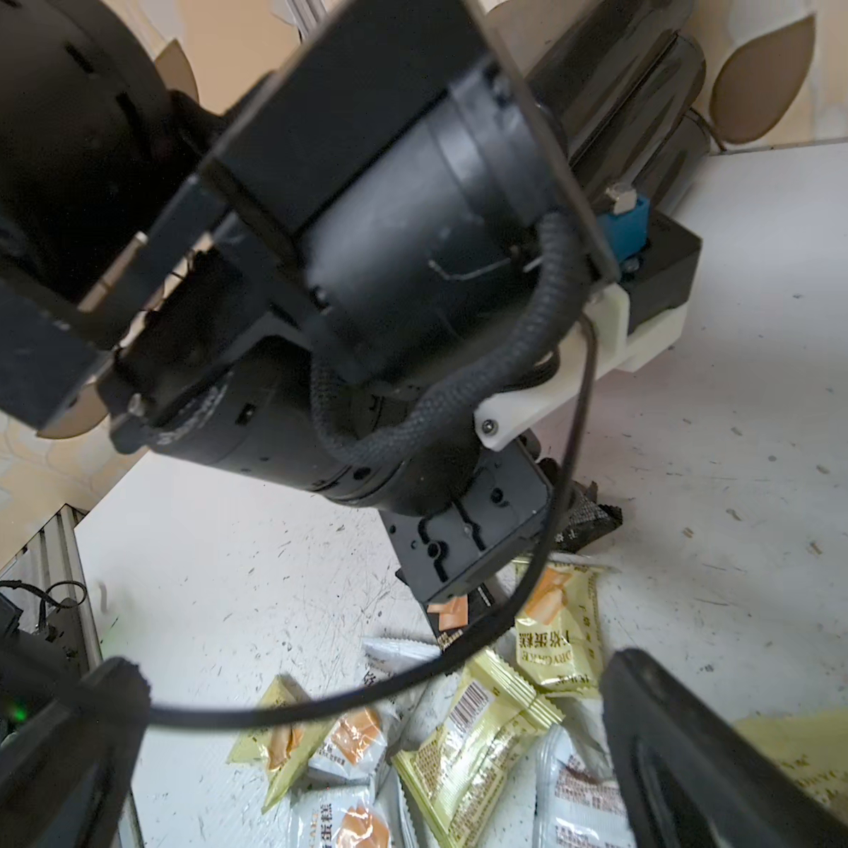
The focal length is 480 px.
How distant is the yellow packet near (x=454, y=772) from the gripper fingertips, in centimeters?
About 18.0 cm.
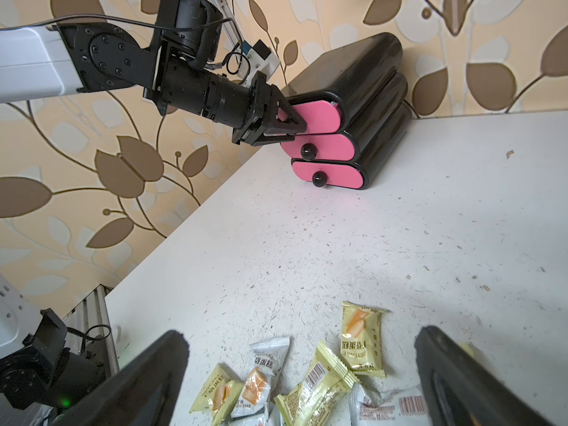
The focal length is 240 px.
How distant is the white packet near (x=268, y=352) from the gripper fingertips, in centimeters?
About 24.8 cm.
